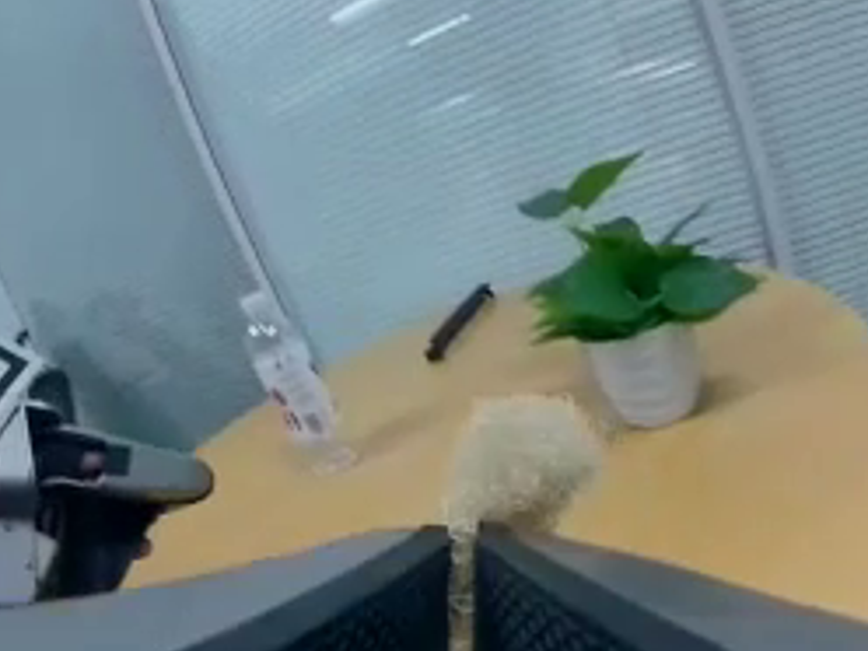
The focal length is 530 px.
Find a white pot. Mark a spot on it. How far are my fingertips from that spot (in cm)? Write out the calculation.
Where the fingertips would meet: at (445, 521), depth ≈ 10.7 cm
White pot: at (652, 376), depth ≈ 42.1 cm
Forward = object depth - fingertip depth = 42.1 - 10.7 = 31.4 cm
Right of the fingertips ≈ 15.2 cm
Down from the fingertips ≈ 3.2 cm
Straight-line distance = sqrt(forward^2 + right^2 + down^2) = sqrt(31.4^2 + 15.2^2 + 3.2^2) = 35.0 cm
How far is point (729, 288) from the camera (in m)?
0.383
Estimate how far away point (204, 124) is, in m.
1.169
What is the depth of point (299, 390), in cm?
56.9
